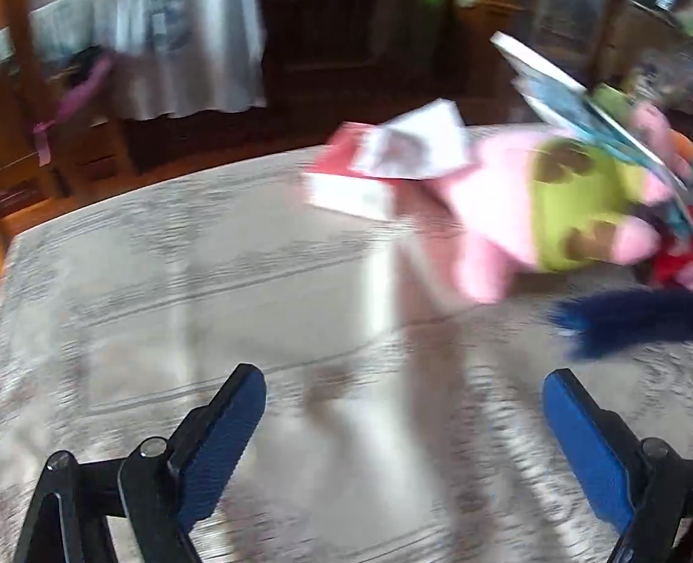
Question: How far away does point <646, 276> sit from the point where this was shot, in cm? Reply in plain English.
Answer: From the lens, point <646, 276> is about 32.9 centimeters away.

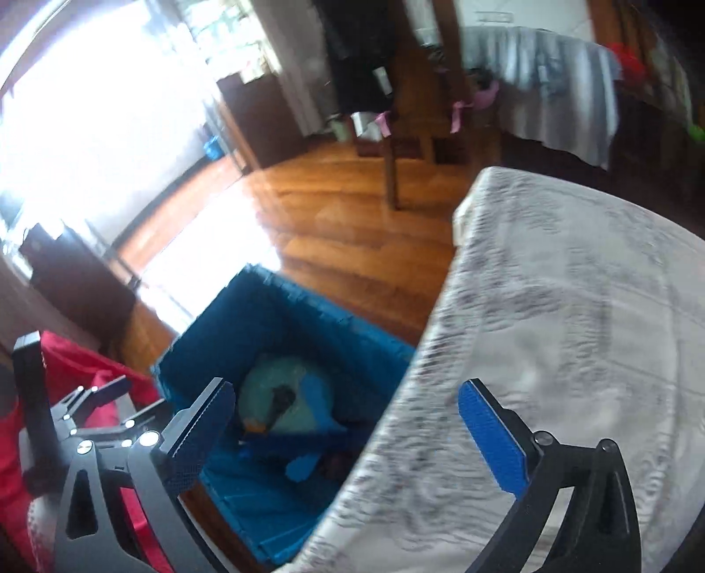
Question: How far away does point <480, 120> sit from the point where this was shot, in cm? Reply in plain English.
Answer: From the lens, point <480, 120> is about 66.5 centimeters away.

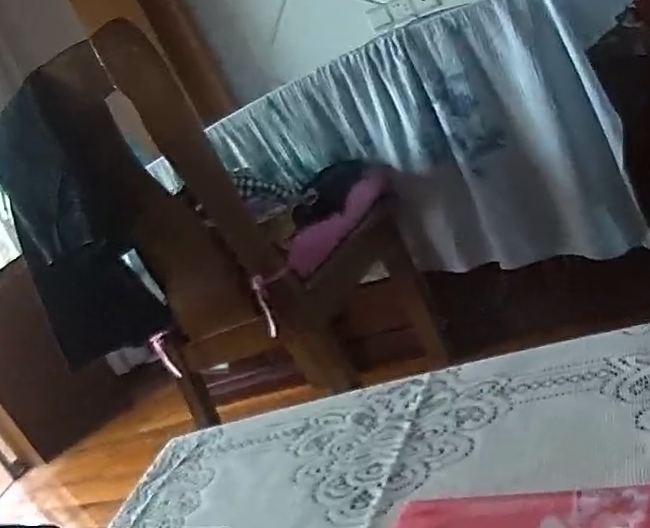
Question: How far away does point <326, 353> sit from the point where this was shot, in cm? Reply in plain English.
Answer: From the lens, point <326, 353> is about 104.5 centimeters away.

